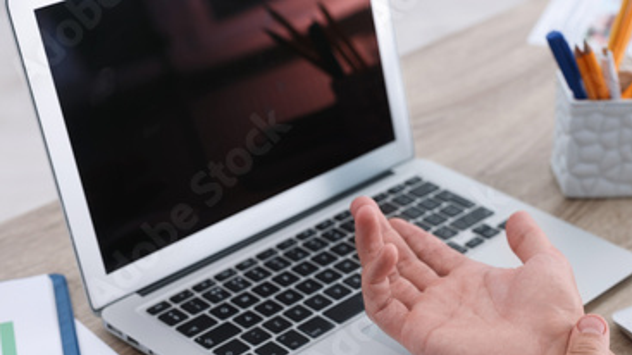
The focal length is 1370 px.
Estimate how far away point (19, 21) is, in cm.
94.6
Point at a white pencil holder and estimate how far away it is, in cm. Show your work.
Location: (601, 145)
Opposite edges: (560, 76), (617, 197)
Apparent span = √((617 - 560)² + (197 - 76)²) = 134 px
Actual span ≈ 11.2 cm
Distance from the camera = focal length × actual span / apparent span = 1370 × 11.2 / 134 = 114.5 cm
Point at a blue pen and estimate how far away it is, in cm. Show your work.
Location: (567, 64)
Opposite edges: (551, 31), (582, 99)
Apparent span = √((582 - 551)² + (99 - 31)²) = 75 px
Actual span ≈ 6.0 cm
Distance from the camera = focal length × actual span / apparent span = 1370 × 6.0 / 75 = 109.6 cm
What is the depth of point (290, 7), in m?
1.08
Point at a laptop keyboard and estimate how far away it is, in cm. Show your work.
Location: (309, 281)
Opposite edges: (188, 336), (470, 202)
Apparent span = √((470 - 188)² + (336 - 202)²) = 312 px
Actual span ≈ 23.7 cm
Distance from the camera = focal length × actual span / apparent span = 1370 × 23.7 / 312 = 104.1 cm
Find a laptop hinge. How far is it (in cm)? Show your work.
Location: (257, 236)
Opposite edges: (138, 293), (391, 171)
Apparent span = √((391 - 138)² + (293 - 171)²) = 281 px
Actual span ≈ 21.5 cm
Distance from the camera = focal length × actual span / apparent span = 1370 × 21.5 / 281 = 104.8 cm
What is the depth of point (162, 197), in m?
1.04
